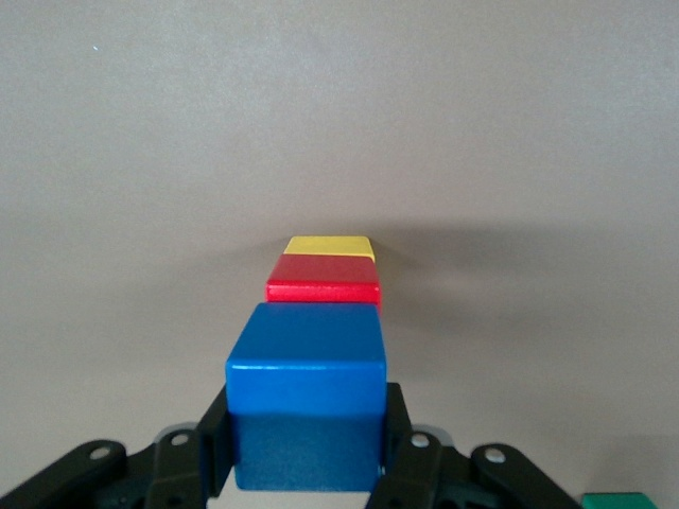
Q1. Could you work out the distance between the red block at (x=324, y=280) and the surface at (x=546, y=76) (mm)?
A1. 187mm.

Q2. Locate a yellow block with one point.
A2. (x=330, y=246)

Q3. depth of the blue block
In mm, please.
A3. 124mm.

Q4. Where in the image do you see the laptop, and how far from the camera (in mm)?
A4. Not in the image.

